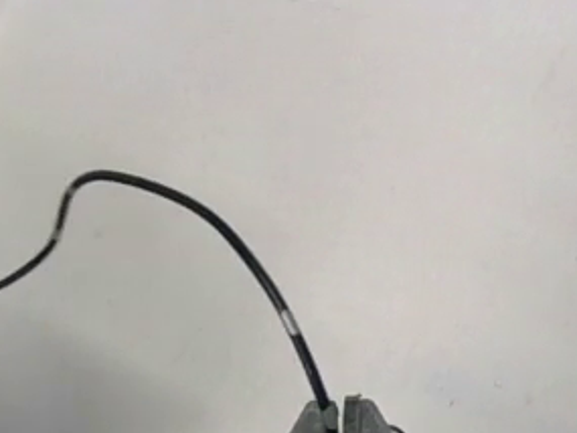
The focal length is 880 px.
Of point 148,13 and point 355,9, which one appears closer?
point 355,9

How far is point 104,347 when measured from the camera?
0.38 metres

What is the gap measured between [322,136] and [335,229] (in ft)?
0.15

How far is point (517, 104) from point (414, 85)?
0.05 meters

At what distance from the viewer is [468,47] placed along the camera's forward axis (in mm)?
375

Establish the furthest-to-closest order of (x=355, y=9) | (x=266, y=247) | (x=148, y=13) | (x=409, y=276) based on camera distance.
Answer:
(x=148, y=13)
(x=355, y=9)
(x=266, y=247)
(x=409, y=276)

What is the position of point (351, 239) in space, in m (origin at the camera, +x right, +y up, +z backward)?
(0.026, -0.010, -0.357)

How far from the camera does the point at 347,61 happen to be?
397 millimetres

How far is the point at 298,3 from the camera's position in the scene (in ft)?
1.39

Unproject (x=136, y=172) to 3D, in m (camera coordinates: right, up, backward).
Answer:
(-0.070, 0.019, -0.418)

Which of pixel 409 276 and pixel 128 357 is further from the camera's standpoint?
pixel 128 357

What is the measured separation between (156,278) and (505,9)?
0.620 feet

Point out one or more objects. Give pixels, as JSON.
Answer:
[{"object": "cable", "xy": [231, 237]}]

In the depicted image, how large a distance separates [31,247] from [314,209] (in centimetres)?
14.4

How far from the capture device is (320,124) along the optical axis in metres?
0.39

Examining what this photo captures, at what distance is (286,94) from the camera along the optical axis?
403 mm

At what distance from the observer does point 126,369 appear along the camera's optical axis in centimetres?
37.3

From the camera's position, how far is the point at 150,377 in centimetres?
36.6
